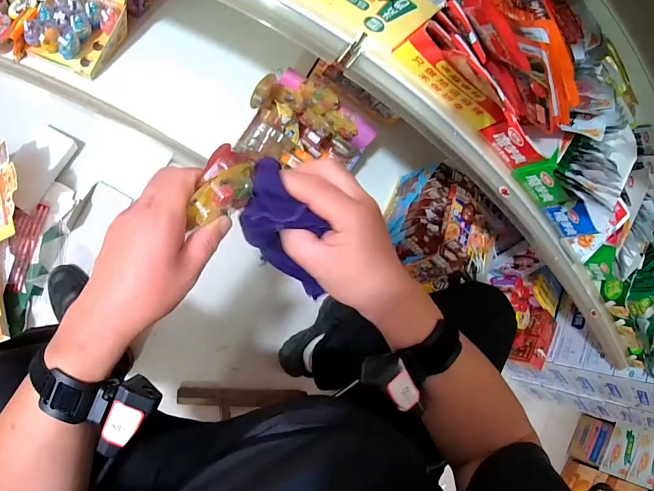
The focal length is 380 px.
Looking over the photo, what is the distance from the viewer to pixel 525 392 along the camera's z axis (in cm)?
130.4

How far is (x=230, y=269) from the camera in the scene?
0.829 m

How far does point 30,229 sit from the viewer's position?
62.0cm

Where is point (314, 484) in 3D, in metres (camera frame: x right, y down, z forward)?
(-0.001, 0.181, 0.249)

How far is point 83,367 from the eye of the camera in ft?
0.678

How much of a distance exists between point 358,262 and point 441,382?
140 mm

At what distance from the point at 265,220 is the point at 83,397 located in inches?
7.55

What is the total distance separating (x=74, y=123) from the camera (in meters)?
0.712

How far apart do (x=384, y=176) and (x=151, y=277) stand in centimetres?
67.9

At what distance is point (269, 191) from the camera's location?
276mm

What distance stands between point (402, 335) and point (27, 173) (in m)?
0.792

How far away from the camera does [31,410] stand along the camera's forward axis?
19.1cm

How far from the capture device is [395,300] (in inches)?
11.66

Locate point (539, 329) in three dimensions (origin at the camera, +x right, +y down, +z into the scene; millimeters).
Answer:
(607, 203, 915)

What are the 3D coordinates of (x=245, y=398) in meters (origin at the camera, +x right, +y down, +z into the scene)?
(-0.178, 0.348, 0.794)

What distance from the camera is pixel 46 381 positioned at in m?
0.194
